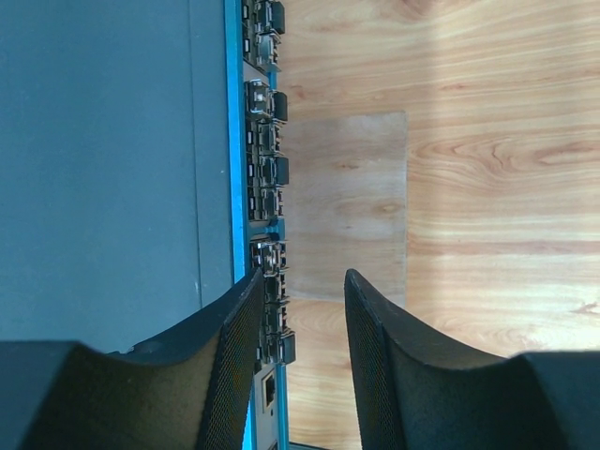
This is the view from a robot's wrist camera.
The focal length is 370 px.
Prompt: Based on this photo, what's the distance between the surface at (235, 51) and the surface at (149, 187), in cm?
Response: 6.7 centimeters

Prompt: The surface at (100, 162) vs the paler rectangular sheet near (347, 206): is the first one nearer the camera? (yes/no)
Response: yes

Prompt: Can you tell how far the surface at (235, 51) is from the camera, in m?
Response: 0.140 meters

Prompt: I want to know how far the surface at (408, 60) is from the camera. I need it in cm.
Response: 41.5 centimeters

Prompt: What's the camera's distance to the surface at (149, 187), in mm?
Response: 157 millimeters

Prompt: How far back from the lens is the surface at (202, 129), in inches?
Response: 5.7 inches

